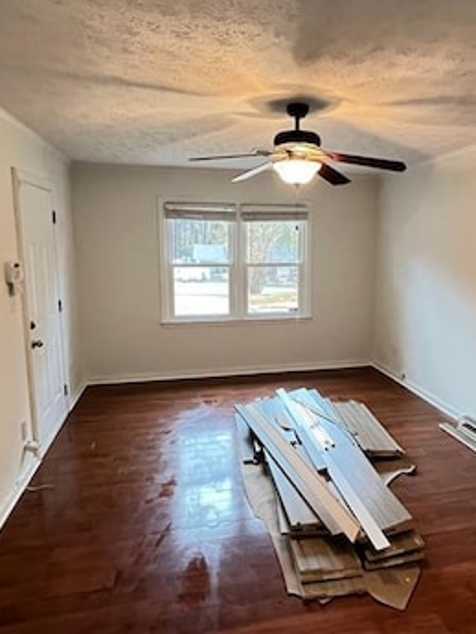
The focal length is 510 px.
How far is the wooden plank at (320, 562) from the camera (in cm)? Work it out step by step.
Edges: (293, 566), (359, 558)
Physical size: about 32.6 cm
Apparent size = sqrt((359 - 293)^2 + (566 - 558)^2) = 66 px
Depth = focal length * physical size / apparent size = 510 * 32.6 / 66 = 251.9 cm
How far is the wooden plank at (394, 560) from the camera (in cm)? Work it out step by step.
Edges: (363, 566), (424, 556)
Physical size: about 30.9 cm
Apparent size = sqrt((424 - 363)^2 + (566 - 556)^2) = 62 px
Depth = focal length * physical size / apparent size = 510 * 30.9 / 62 = 254.2 cm
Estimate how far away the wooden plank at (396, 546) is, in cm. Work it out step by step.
Edges: (362, 555), (423, 540)
Physical size: about 31.9 cm
Apparent size = sqrt((423 - 362)^2 + (555 - 540)^2) = 63 px
Depth = focal length * physical size / apparent size = 510 * 31.9 / 63 = 258.2 cm
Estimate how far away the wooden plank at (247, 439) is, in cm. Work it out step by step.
Edges: (238, 414), (250, 464)
Physical size: about 40.2 cm
Apparent size = sqrt((250 - 238)^2 + (464 - 414)^2) = 51 px
Depth = focal length * physical size / apparent size = 510 * 40.2 / 51 = 402.0 cm
